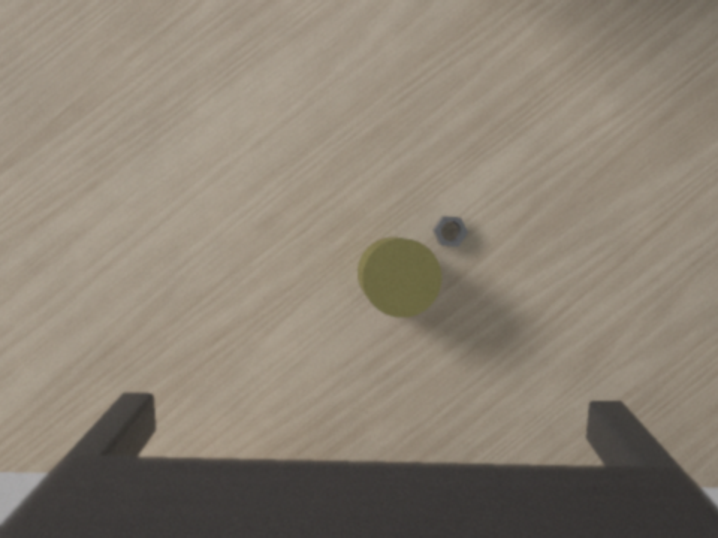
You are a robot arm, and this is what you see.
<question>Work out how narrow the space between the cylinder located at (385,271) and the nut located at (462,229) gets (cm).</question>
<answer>0.8</answer>
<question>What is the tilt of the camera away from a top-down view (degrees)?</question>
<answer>6</answer>
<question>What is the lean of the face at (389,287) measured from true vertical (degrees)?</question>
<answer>90</answer>
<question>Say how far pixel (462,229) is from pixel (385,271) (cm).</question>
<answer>4.7</answer>
